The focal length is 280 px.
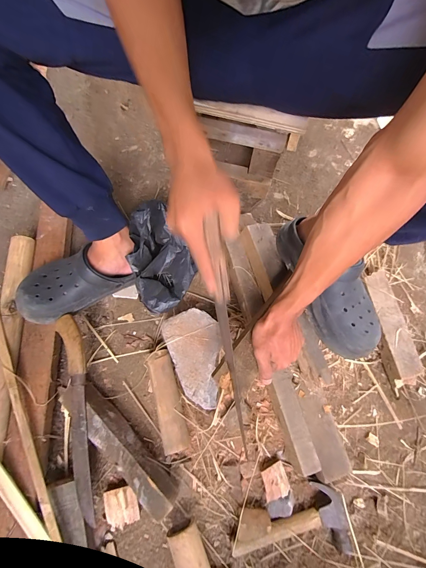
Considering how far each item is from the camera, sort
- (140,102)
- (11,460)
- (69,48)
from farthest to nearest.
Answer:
(140,102)
(11,460)
(69,48)

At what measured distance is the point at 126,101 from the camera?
82.4 centimetres

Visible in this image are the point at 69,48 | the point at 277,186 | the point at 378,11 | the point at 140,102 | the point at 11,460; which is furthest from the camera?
the point at 140,102

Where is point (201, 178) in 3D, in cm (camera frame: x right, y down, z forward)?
(-1.3, -11.5, 30.2)

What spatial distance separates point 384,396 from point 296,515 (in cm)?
29.0

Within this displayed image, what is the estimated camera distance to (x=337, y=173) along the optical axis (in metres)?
0.75

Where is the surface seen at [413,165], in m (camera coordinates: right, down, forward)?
(0.179, -0.106, 0.249)

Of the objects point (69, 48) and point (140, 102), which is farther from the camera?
point (140, 102)

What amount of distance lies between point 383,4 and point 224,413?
60.7 centimetres

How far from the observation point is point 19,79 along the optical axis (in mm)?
374

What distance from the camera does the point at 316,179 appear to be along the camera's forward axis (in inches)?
29.72

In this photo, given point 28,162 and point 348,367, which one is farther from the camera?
point 348,367

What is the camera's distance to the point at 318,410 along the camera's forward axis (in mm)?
542

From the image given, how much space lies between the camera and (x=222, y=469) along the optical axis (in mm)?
528

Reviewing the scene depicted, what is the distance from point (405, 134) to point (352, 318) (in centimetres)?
30.1

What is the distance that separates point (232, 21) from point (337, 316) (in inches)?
16.72

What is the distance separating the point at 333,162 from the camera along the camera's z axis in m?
0.77

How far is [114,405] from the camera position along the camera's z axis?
565 mm

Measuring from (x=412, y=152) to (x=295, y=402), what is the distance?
0.45 metres

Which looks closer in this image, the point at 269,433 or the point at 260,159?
the point at 269,433

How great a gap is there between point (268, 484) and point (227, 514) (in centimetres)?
9.5

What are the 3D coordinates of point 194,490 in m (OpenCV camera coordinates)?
(-0.035, 0.390, 0.526)

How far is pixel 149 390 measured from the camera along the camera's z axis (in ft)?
1.89
